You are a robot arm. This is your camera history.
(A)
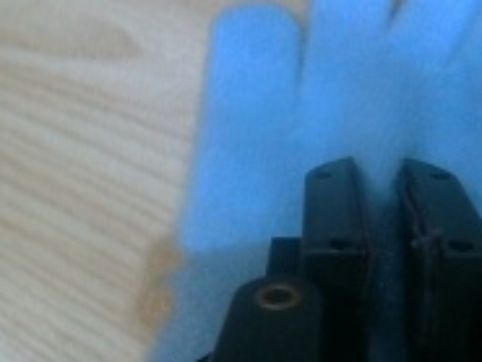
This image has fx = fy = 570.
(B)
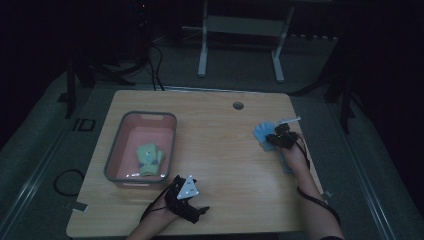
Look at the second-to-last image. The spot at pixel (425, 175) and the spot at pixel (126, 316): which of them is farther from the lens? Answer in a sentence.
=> Between the spot at pixel (126, 316) and the spot at pixel (425, 175), the one that lies farther from the camera is the spot at pixel (126, 316).
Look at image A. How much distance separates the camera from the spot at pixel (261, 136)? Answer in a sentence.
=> The spot at pixel (261, 136) appears at a camera distance of 103 mm.
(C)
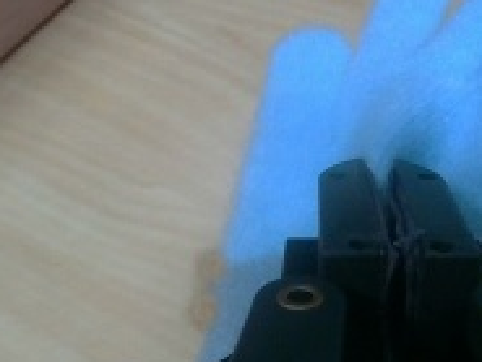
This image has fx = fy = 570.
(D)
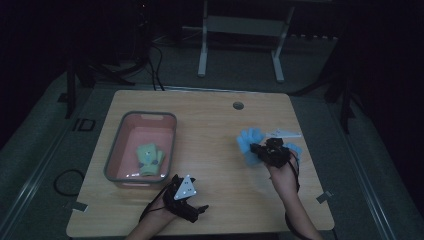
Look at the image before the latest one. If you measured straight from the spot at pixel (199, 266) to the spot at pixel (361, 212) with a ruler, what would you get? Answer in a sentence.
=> The spot at pixel (199, 266) and the spot at pixel (361, 212) sit about 152 mm from each other.
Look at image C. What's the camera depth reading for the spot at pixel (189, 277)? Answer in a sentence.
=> The depth at the spot at pixel (189, 277) is 230 mm.
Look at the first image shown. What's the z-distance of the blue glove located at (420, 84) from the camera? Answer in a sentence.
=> The camera is separated from the blue glove located at (420, 84) by 104 mm.
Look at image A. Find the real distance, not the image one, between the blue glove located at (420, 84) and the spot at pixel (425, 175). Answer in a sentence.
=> The actual distance between the blue glove located at (420, 84) and the spot at pixel (425, 175) is close to 23 mm.
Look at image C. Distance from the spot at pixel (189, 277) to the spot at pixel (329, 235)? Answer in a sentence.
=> The spot at pixel (189, 277) lies at a distance from the spot at pixel (329, 235) of about 156 mm.
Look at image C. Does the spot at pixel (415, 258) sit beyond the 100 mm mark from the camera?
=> No.
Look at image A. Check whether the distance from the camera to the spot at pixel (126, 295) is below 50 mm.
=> No.
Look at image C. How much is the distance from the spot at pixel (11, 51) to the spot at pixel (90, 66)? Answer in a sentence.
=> Measured in 3D, the distance from the spot at pixel (11, 51) to the spot at pixel (90, 66) is 53 mm.
